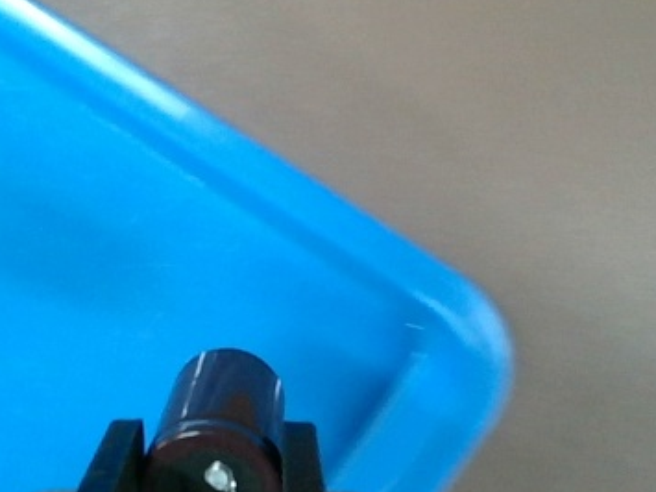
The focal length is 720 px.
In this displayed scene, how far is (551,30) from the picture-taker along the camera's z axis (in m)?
0.262

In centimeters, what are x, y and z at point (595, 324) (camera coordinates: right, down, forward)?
(9.8, 2.9, 27.7)

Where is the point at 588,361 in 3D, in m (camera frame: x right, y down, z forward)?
(0.096, 0.043, 0.279)

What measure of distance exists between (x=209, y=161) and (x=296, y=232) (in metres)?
0.047

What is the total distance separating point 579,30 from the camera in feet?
0.860

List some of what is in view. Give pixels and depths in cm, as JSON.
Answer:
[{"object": "capacitor", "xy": [211, 455], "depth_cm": 14.5}]

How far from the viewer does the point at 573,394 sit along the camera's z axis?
0.919 feet

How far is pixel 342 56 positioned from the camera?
26.0cm

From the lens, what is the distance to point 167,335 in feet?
0.888

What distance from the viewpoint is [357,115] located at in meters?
0.263

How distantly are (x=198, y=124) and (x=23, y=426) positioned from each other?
14.3 cm

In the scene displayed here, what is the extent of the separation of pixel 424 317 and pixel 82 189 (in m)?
0.134

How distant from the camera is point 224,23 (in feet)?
0.845

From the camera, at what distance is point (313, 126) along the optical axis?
0.263 metres

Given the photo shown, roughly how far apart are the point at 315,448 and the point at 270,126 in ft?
0.466
